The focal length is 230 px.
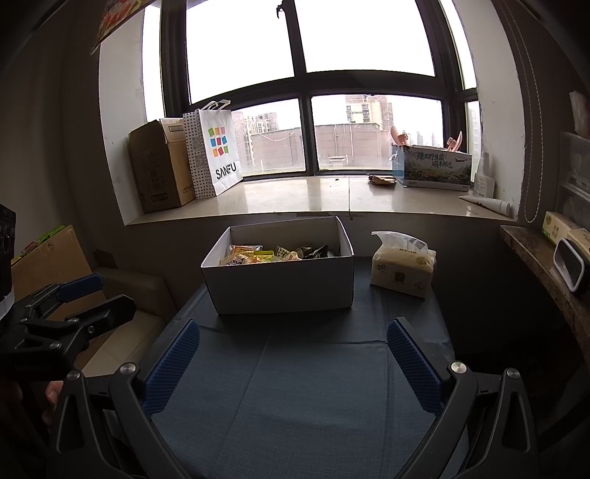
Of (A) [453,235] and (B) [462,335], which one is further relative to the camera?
(B) [462,335]

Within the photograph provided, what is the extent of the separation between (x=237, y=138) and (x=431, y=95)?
1031 millimetres

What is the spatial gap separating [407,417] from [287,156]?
45.51 inches

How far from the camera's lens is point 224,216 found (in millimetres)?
659

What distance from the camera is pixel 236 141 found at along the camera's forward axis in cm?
108.8

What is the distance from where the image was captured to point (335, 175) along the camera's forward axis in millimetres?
1031

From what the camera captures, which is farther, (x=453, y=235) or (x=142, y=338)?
(x=142, y=338)

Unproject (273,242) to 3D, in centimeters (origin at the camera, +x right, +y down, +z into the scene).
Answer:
(-4.5, -3.3, 60.0)

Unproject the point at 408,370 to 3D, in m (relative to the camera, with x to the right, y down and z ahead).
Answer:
(0.051, 0.050, 0.080)

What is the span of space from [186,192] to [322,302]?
77.3cm

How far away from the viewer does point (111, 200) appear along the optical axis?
75.7cm

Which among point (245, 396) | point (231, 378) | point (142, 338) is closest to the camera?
point (245, 396)

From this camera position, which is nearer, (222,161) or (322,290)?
(322,290)

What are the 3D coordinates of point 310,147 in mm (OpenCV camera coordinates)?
(97, -523, 1015)

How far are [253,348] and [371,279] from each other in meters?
0.295

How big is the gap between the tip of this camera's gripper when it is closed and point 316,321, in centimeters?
31.4

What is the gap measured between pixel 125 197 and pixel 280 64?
974 mm

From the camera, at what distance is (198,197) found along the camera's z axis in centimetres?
94.3

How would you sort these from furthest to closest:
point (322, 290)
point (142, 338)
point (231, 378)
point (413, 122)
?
point (413, 122), point (142, 338), point (322, 290), point (231, 378)

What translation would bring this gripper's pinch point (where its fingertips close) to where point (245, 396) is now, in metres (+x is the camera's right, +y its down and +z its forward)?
(-0.071, 0.181, 0.167)

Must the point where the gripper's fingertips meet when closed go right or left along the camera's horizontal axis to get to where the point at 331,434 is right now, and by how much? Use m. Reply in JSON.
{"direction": "right", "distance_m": 0.053}

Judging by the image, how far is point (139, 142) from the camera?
72.6 centimetres

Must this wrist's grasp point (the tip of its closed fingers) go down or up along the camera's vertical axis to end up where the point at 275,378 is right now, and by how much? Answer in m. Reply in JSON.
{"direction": "down", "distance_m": 0.160}

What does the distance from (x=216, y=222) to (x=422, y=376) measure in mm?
687

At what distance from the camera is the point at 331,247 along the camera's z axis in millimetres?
590

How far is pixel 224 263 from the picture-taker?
1.618ft

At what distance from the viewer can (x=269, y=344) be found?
15.22 inches
